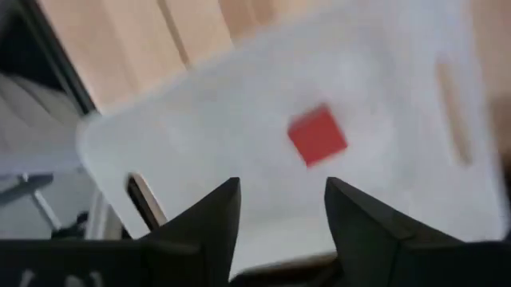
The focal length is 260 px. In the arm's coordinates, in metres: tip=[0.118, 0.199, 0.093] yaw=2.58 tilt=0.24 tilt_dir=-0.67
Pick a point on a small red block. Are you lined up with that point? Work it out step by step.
Small red block: pixel (314, 132)
Where the gripper would land: (302, 131)
Offset right in the picture ≈ 0.009 m
Offset up in the picture ≈ -0.001 m
Picture right, in the arm's axes = (cos(yaw), sin(yaw)) = (cos(2.58), sin(2.58)) = (-0.846, 0.533)
Picture up, in the arm's axes = (-sin(yaw), cos(yaw)) = (-0.533, -0.846)
Move = offset right * picture right + offset up * picture up = 0.009 * (-0.846, 0.533) + (-0.001) * (-0.533, -0.846) = (-0.007, 0.006) m
New position = tip + move = (0.118, 0.199) + (-0.007, 0.006) = (0.111, 0.205) m
Distance to move = sqrt((-0.007)^2 + 0.006^2) = 0.009 m
Lined up (within 0.02 m)? 0.009 < 0.02, so yes
